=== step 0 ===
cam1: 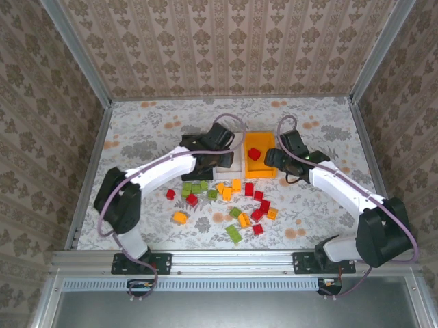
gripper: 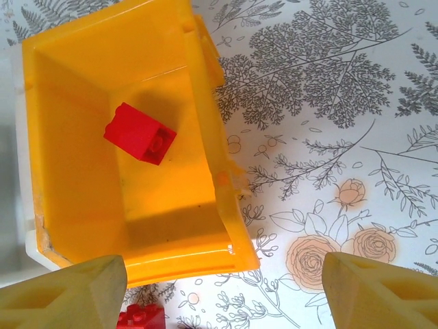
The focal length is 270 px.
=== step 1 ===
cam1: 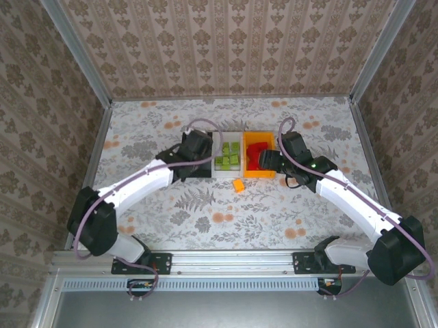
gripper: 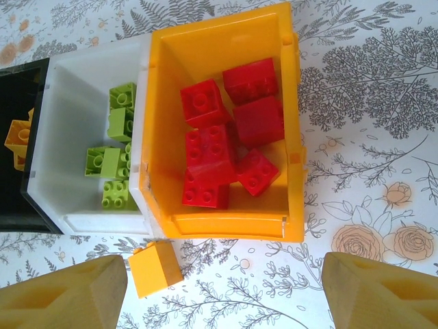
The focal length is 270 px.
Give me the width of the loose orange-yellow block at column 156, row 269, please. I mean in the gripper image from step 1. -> 4.3 centimetres.
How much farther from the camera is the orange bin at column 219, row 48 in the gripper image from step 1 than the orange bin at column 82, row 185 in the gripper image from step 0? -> 4.8 centimetres.
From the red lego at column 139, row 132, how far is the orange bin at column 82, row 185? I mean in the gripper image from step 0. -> 5.5 centimetres.
